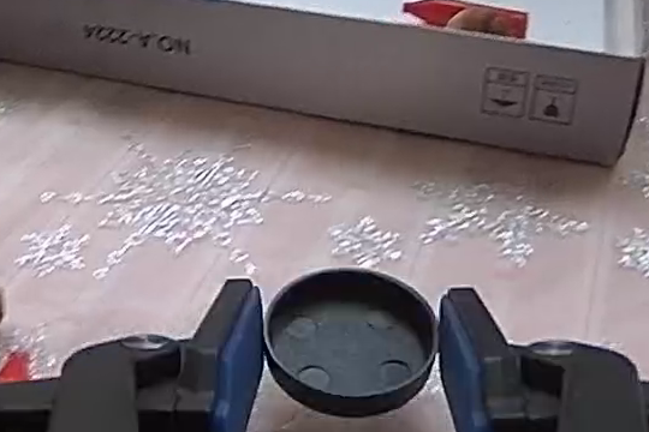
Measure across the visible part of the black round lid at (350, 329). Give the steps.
Physical span ≈ 2.7 cm
Opposite edges: (350, 270), (350, 415)
Apparent span = 415 − 270 = 145 px
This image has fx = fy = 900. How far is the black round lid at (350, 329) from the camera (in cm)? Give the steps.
Distance from the camera = focal length × physical span / apparent span = 900 × 2.7 / 145 = 16.8 cm
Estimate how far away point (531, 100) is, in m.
0.254
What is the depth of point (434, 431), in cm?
16.3
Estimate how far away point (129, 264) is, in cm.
21.1
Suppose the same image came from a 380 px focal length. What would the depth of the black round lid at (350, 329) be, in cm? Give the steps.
Distance from the camera = focal length × physical span / apparent span = 380 × 2.7 / 145 = 7.1 cm
